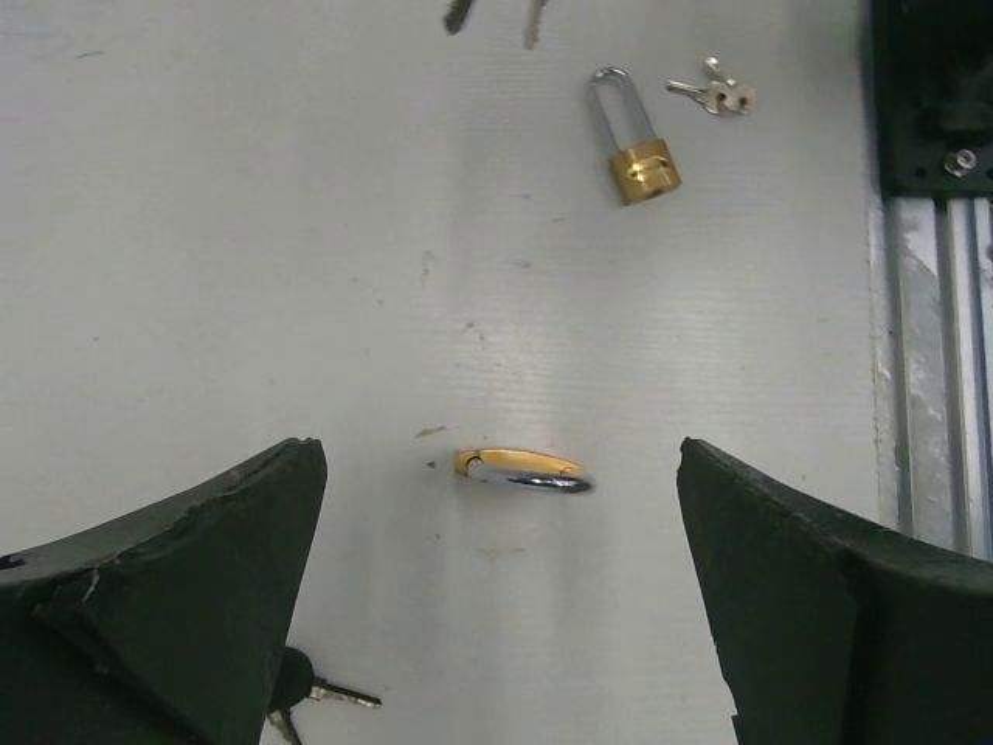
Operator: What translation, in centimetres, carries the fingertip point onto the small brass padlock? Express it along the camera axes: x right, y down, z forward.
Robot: (7.6, -12.2, 16.1)
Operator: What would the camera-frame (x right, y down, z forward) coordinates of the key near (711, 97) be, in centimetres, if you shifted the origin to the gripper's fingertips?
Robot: (11.5, -17.0, 17.6)
